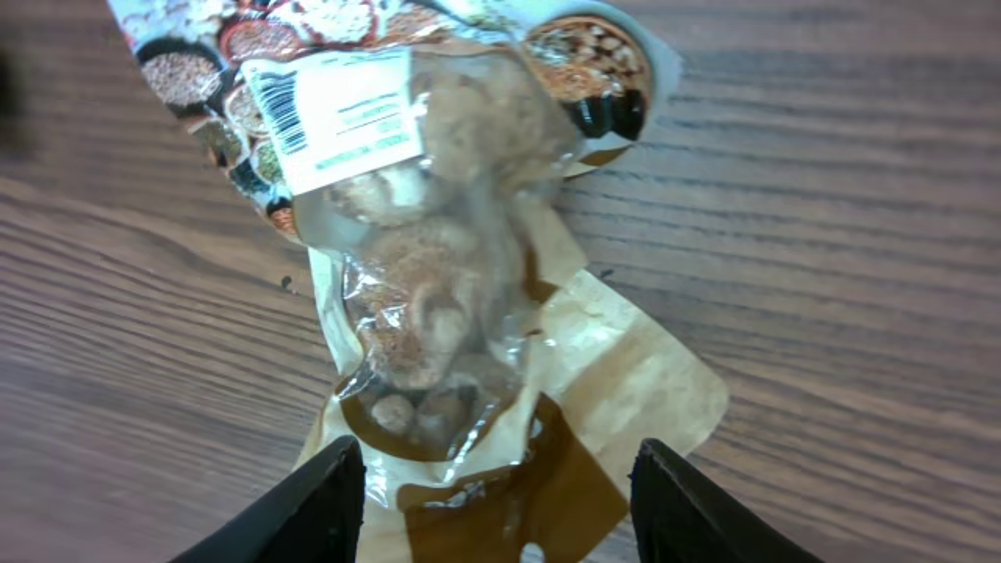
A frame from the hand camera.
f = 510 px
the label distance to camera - 0.13 m
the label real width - 0.04 m
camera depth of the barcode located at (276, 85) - 0.13 m
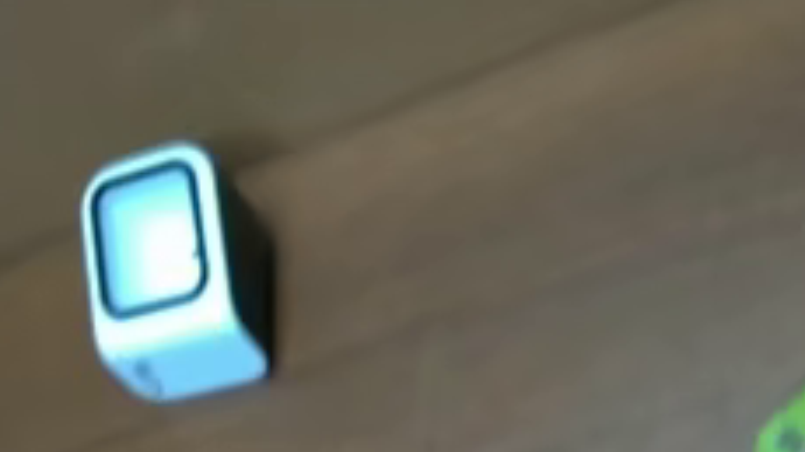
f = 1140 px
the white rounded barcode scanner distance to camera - 0.64 m
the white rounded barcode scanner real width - 0.11 m
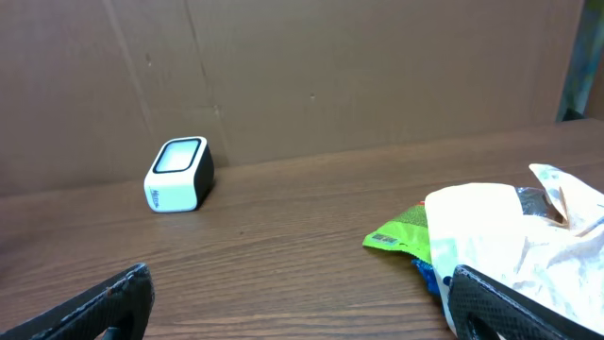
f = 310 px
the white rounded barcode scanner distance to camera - 0.49 m
